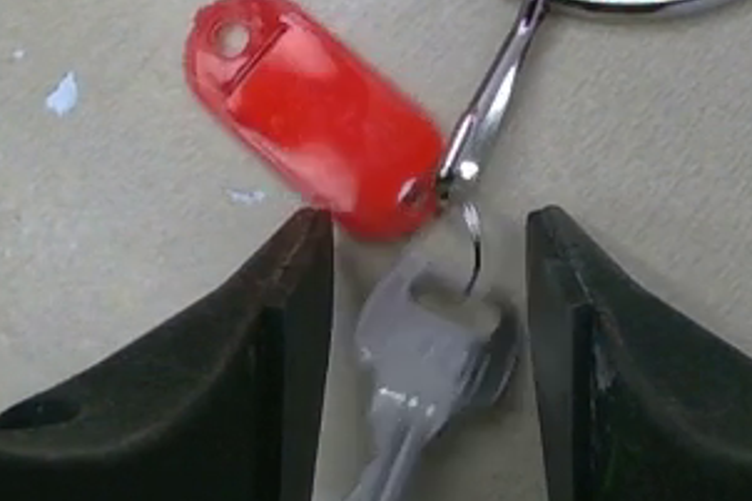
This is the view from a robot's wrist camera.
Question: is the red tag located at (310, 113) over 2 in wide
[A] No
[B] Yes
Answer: [A] No

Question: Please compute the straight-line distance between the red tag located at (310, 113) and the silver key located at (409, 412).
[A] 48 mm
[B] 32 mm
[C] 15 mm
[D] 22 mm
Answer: [A] 48 mm

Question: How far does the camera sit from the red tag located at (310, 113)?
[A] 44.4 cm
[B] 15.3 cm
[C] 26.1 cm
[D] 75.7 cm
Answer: [B] 15.3 cm

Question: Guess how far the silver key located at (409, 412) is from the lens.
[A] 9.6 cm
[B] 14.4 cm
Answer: [B] 14.4 cm

